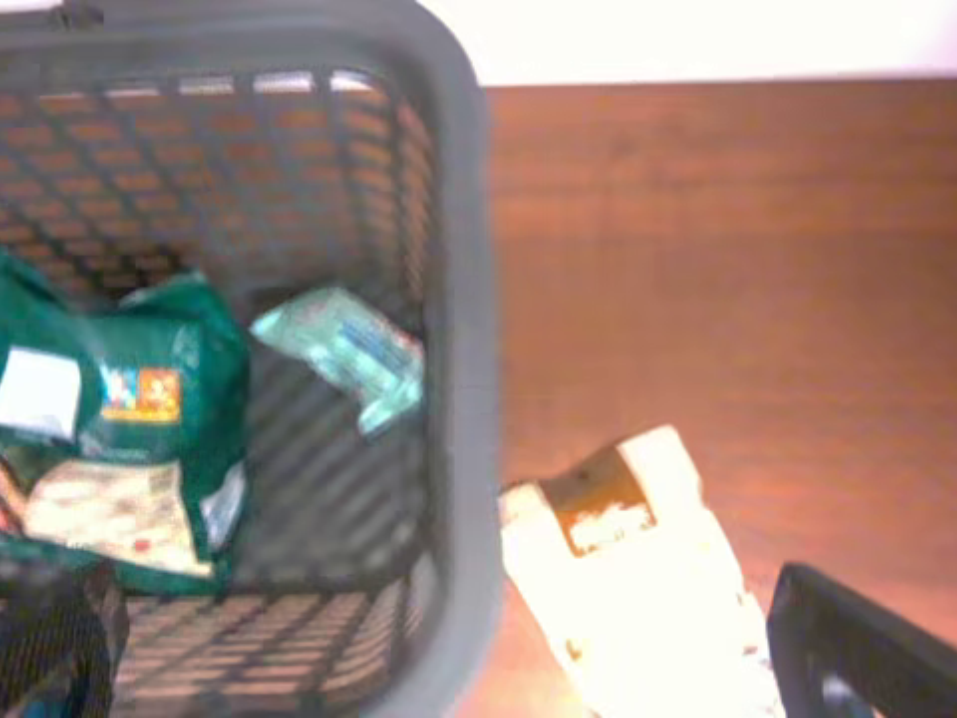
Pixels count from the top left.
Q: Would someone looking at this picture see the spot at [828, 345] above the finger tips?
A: Yes
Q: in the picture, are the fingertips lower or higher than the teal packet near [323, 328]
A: Lower
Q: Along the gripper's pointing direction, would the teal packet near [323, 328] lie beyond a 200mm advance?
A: Yes
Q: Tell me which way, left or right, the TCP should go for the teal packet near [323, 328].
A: Left
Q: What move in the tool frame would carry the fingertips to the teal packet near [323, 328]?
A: Left: 92mm, then down: 104mm, then forward: 361mm
